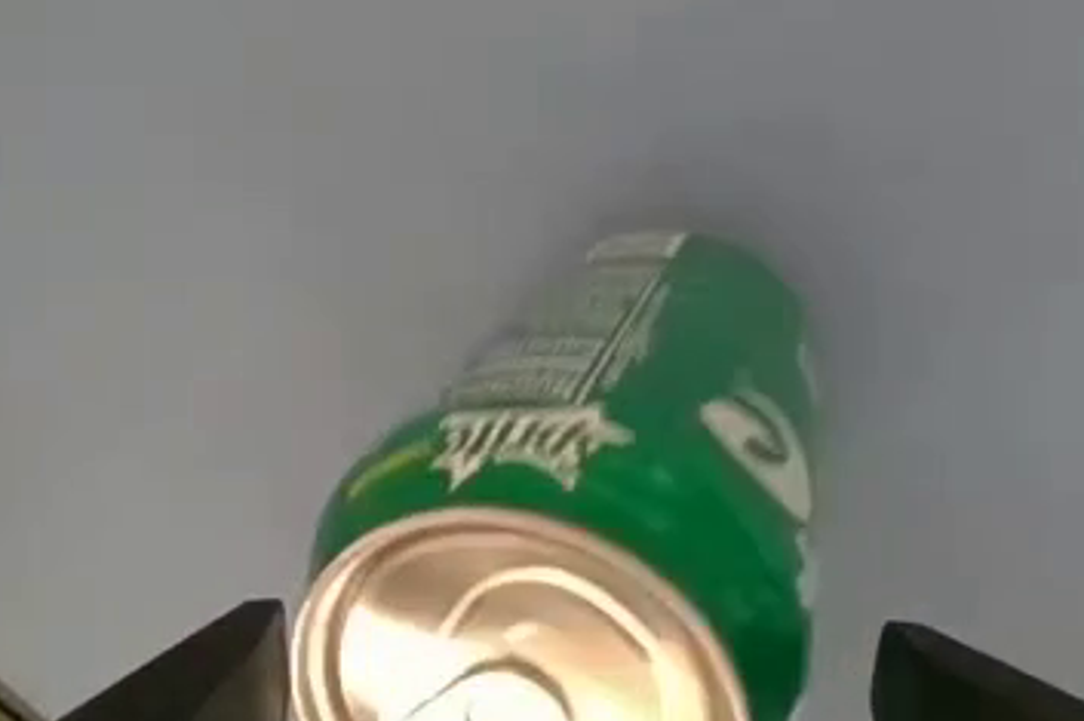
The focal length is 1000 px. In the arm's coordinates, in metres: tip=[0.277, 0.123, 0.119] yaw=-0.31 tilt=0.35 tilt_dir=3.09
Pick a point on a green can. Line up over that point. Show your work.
Green can: at (566, 630)
Spot straight below the gripper: (595, 663)
Offset right in the picture ≈ 0.000 m
Offset up in the picture ≈ 0.014 m
Picture right, in the arm's axes = (cos(yaw), sin(yaw)) = (cos(-0.31), sin(-0.31)) = (0.952, -0.305)
Picture up, in the arm's axes = (-sin(yaw), cos(yaw)) = (0.305, 0.952)
Move = offset right · picture right + offset up · picture up = 0.000 · (0.952, -0.305) + 0.014 · (0.305, 0.952) = (0.004, 0.013) m
New position = tip + move = (0.277, 0.123) + (0.004, 0.013) = (0.281, 0.136) m
Length of the move = √(0.004² + 0.013²) = 0.014 m
Lined up before moving (within 0.02 m)? 0.014 < 0.02, so yes
